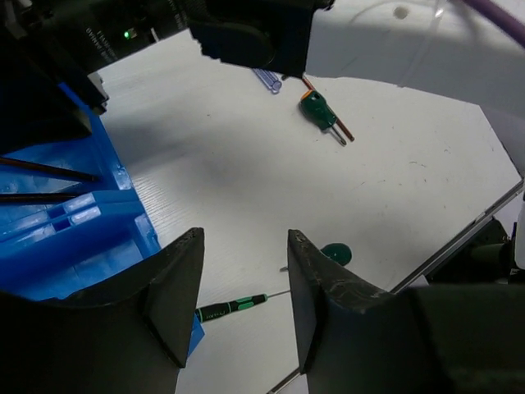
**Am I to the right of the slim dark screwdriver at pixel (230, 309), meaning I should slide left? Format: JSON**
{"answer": true}

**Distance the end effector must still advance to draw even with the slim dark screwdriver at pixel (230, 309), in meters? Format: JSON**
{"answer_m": 0.060}

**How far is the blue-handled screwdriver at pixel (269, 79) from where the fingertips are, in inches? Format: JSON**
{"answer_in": 14.8}

